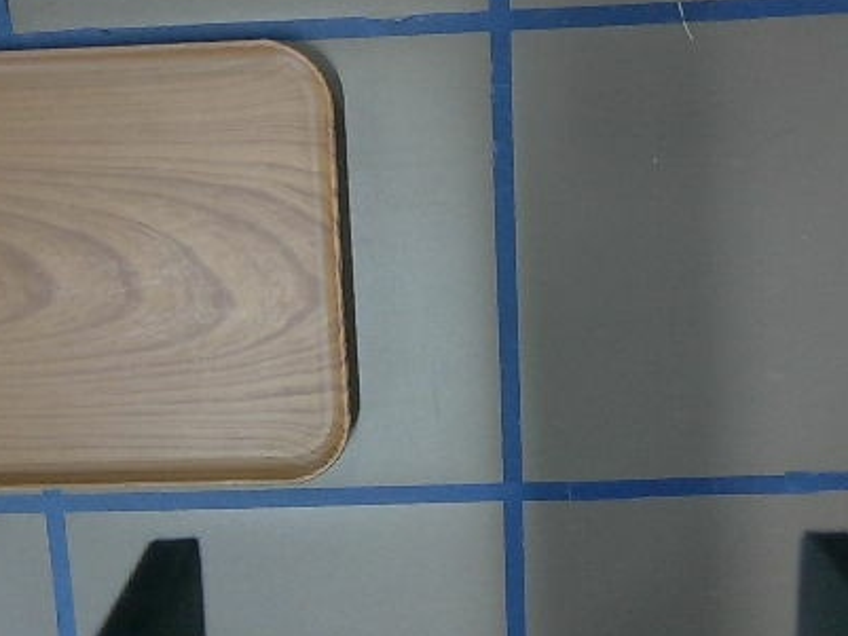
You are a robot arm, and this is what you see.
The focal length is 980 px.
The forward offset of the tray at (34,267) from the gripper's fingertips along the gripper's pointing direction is 13.3 inches.
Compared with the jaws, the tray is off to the left.
